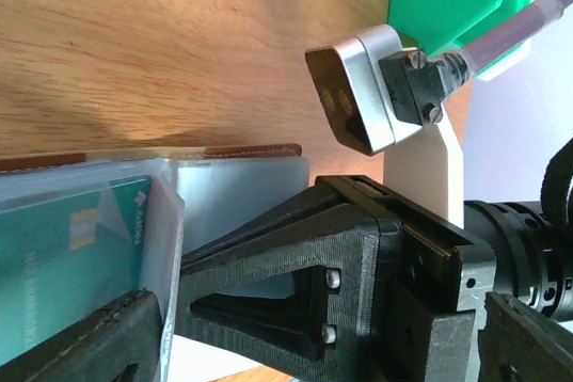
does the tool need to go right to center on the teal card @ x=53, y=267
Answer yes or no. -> No.
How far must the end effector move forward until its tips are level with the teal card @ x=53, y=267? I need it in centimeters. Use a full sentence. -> The forward distance from the fingertips along the tool axis to the teal card @ x=53, y=267 is 1.9 cm.
